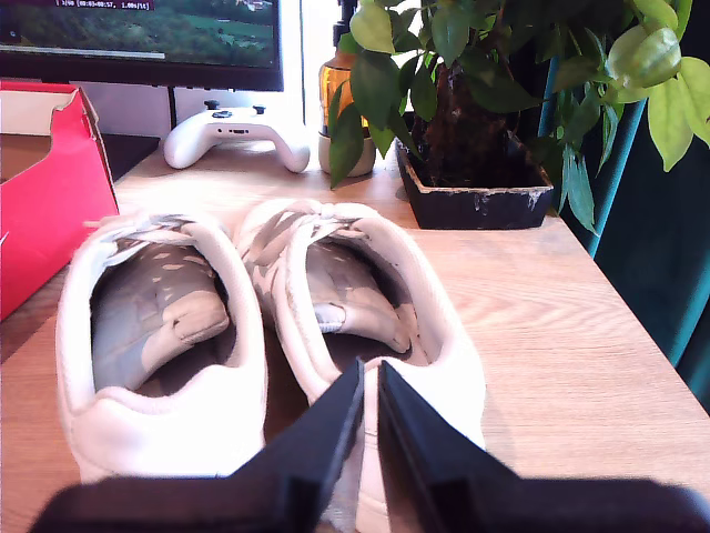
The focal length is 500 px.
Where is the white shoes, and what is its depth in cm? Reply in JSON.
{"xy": [355, 301], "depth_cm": 27.1}
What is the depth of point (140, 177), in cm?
53.2
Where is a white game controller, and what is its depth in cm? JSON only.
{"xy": [235, 136], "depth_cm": 56.4}
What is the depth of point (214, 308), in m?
0.25
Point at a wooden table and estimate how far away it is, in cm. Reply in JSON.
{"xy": [577, 334], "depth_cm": 33.9}
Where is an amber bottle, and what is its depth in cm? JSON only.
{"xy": [338, 83], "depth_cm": 48.7}
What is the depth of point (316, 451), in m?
0.09
